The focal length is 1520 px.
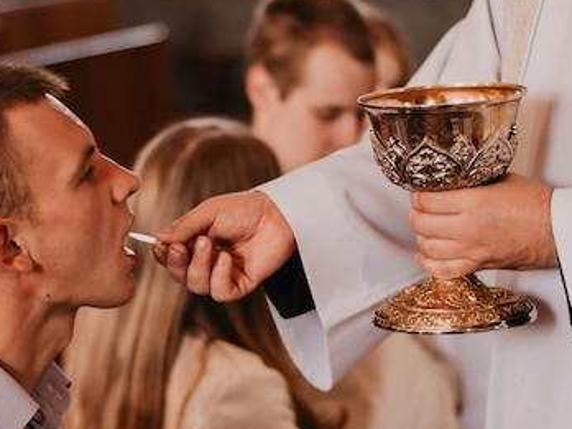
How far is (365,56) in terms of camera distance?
4096 mm

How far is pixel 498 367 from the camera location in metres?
2.42

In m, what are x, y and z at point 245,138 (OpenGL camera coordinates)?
(-0.08, 0.16, -3.15)

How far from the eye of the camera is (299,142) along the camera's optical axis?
4083 millimetres

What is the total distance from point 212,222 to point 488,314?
0.51m

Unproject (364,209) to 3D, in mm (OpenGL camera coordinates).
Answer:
(126, 8, -2450)

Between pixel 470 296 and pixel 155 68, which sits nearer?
pixel 470 296

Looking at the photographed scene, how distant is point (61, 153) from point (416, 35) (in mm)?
10668

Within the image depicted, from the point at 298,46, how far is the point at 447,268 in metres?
2.04

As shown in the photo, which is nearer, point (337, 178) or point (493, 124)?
point (493, 124)

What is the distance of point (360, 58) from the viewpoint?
408 cm

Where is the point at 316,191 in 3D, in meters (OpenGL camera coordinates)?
(0.05, 0.04, -2.42)

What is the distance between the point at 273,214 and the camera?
94.9 inches

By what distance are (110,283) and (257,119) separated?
200 cm

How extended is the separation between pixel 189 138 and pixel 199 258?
847mm

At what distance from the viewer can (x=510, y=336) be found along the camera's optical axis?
94.7 inches

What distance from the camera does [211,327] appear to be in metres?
3.07

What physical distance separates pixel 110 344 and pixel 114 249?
89cm

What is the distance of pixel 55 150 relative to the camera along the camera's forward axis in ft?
7.10

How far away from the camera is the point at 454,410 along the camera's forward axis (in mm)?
3722

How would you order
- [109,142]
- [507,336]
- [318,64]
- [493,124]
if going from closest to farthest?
[493,124], [507,336], [318,64], [109,142]

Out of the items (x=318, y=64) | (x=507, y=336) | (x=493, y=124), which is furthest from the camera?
(x=318, y=64)
